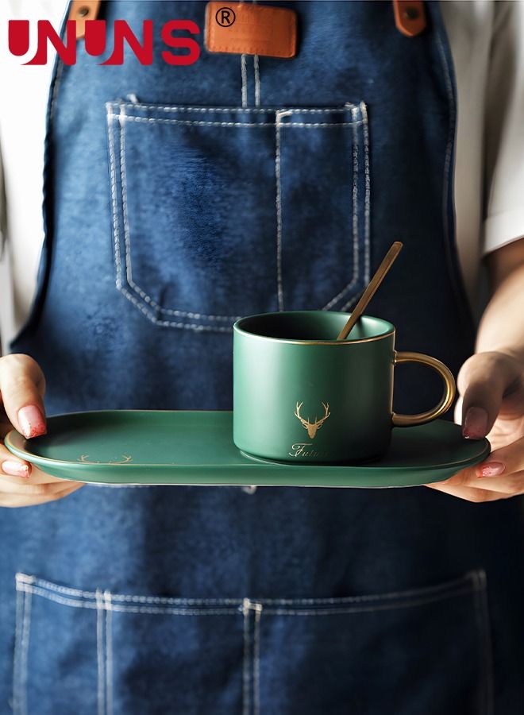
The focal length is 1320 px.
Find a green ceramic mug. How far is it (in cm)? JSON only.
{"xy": [319, 387], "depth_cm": 70.2}
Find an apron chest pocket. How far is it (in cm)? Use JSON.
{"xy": [237, 209], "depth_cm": 86.4}
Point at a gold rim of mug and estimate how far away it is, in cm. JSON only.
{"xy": [309, 342], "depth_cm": 69.5}
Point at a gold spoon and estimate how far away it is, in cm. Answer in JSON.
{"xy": [371, 288], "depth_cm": 72.8}
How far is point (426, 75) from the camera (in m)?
0.877
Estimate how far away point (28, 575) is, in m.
0.919
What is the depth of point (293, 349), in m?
0.698
